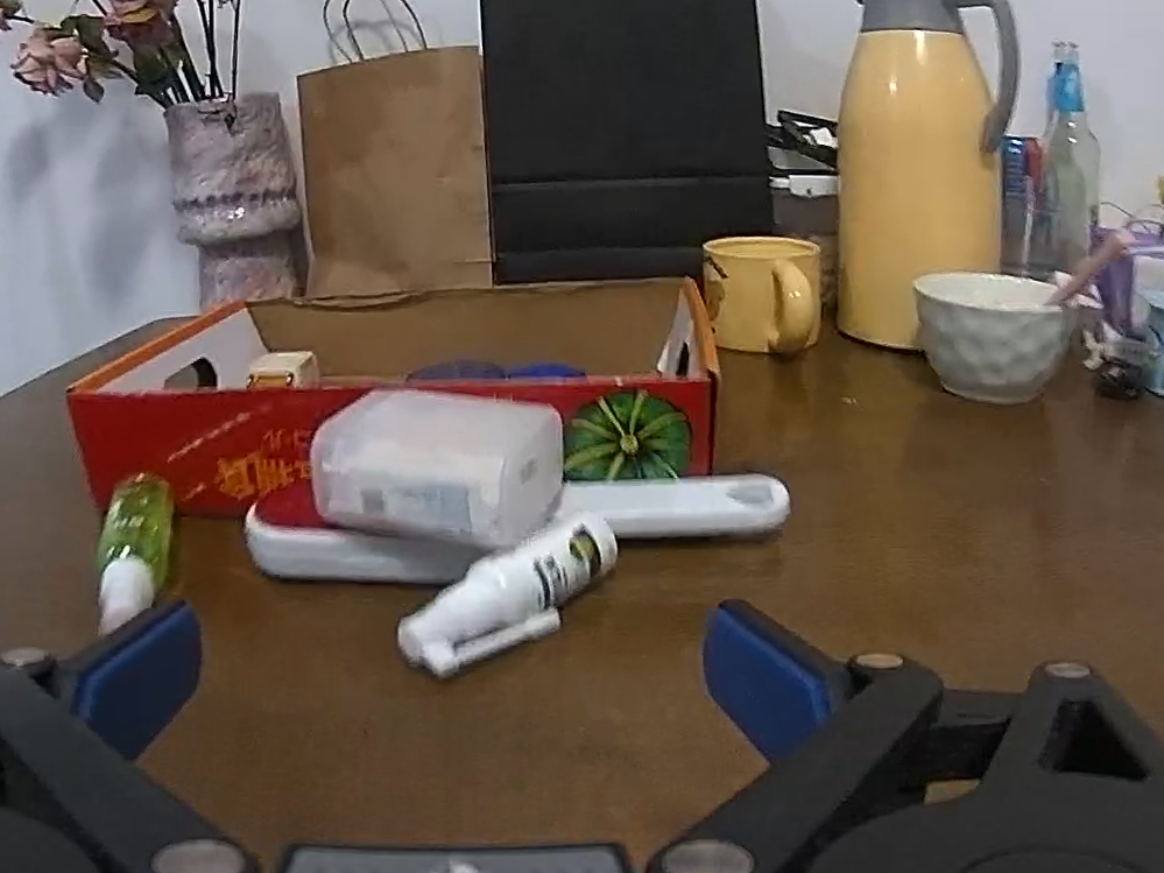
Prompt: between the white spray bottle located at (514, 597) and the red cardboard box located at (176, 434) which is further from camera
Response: the red cardboard box

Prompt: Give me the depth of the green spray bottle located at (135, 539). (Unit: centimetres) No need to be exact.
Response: approximately 36 cm

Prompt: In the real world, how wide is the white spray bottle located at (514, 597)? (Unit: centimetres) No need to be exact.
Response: approximately 3 cm

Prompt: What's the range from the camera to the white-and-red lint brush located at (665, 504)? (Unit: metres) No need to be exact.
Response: approximately 0.36 m

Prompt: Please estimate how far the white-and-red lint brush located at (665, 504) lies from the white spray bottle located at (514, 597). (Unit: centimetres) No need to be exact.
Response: approximately 9 cm

